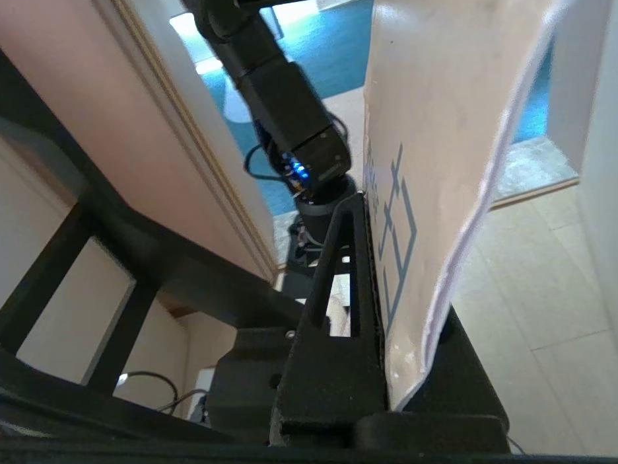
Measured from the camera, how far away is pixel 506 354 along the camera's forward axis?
0.943m

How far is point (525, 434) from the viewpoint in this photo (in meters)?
0.827

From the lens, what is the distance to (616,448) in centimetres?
77.0

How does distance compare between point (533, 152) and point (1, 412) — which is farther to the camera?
point (533, 152)

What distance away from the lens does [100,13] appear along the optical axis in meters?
0.754

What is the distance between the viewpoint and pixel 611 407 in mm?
807

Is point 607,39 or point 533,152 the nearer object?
point 607,39

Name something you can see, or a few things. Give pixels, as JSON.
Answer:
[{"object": "sign", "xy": [431, 158]}]

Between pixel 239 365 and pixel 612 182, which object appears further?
pixel 612 182

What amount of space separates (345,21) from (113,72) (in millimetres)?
1970

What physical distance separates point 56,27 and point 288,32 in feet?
6.941

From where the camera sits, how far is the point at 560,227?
1.109 m

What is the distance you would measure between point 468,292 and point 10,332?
106.5cm

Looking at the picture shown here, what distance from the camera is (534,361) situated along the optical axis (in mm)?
912

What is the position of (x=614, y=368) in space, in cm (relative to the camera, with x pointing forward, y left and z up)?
(84.9, -63.2, -28.2)

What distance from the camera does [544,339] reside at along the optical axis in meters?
0.936

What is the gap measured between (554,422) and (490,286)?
342 millimetres

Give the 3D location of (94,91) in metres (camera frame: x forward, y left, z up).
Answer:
(0.846, 0.417, 0.274)
